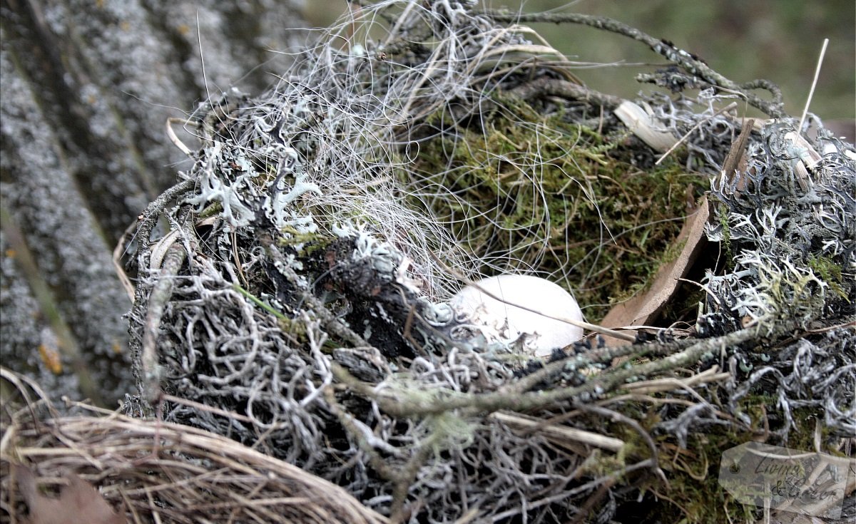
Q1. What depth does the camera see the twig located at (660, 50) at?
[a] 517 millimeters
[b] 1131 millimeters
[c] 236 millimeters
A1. c

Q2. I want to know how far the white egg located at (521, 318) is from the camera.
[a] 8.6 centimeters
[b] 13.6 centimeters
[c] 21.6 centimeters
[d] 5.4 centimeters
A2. c

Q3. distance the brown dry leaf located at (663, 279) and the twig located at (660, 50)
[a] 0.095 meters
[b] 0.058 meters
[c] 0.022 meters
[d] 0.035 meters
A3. b

